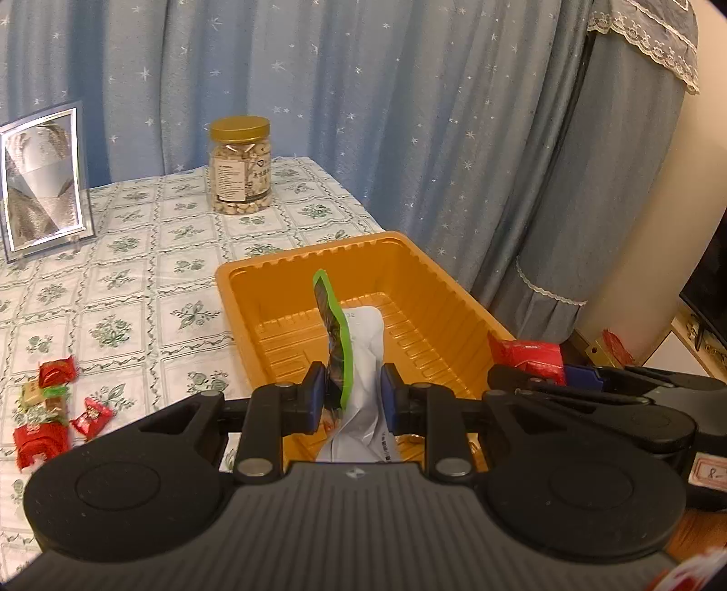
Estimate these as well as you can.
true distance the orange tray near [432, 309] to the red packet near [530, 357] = 155 mm
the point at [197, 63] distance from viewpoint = 535 mm
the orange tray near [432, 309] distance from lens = 342 mm
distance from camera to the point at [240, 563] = 36 mm
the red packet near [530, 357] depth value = 192 mm
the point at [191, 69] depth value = 527 mm
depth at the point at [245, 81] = 619 mm
